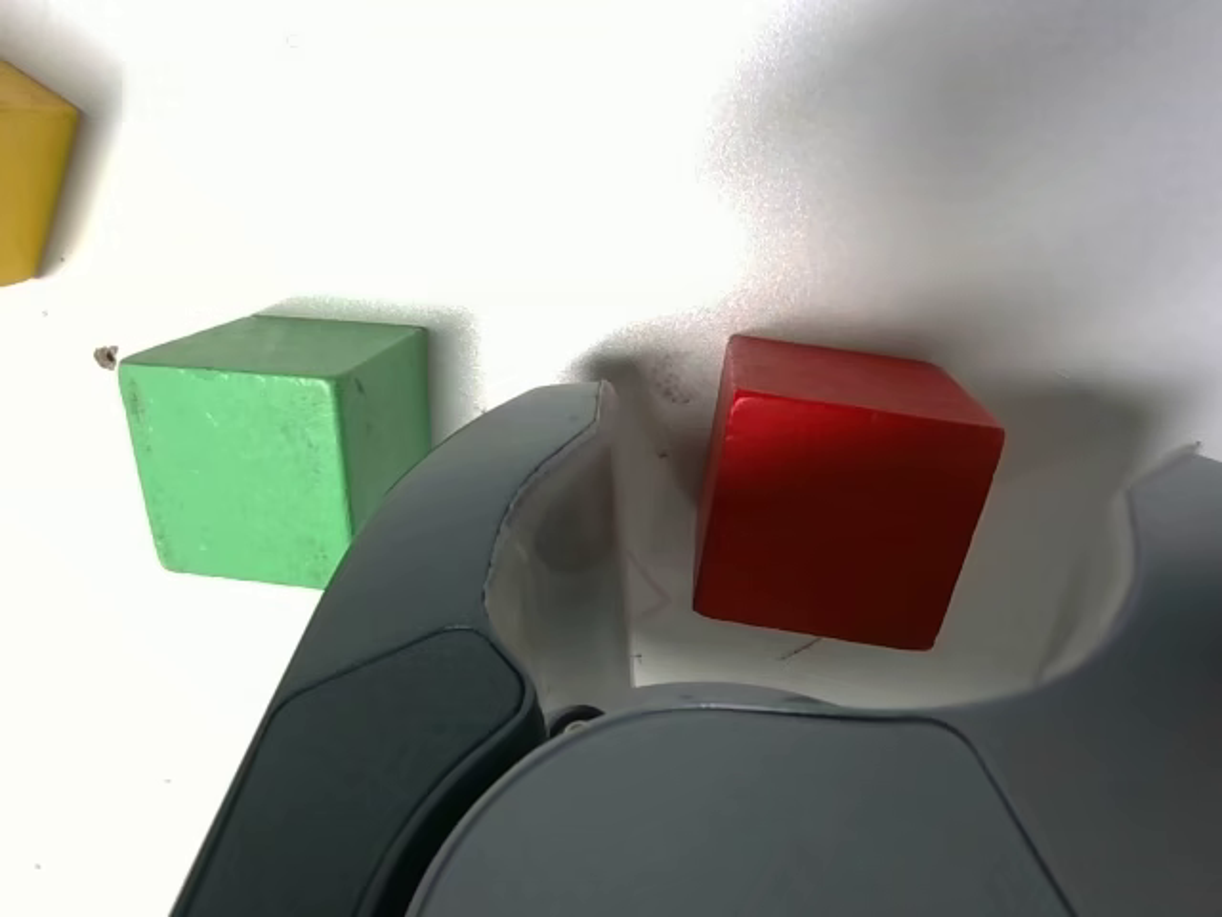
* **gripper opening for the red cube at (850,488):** 4 centimeters
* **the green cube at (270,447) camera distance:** 12 centimeters
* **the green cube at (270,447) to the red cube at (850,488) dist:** 9 centimeters
